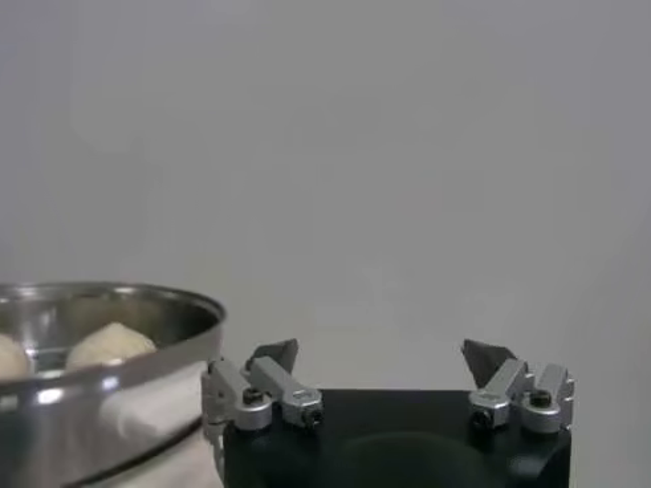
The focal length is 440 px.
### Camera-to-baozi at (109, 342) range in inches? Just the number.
16.4

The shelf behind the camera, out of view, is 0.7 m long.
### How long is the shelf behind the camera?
The shelf is 0.7 m long.

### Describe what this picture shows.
A robot gripper with open metal fingers is in front of a plain grey surface, with a shiny metal pot holding pale, round, bun-like items on the left.

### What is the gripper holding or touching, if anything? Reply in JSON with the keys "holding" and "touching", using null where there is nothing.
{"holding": null, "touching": null}

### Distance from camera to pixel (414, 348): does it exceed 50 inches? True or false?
False.

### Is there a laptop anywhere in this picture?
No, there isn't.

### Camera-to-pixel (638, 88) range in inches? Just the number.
17.3

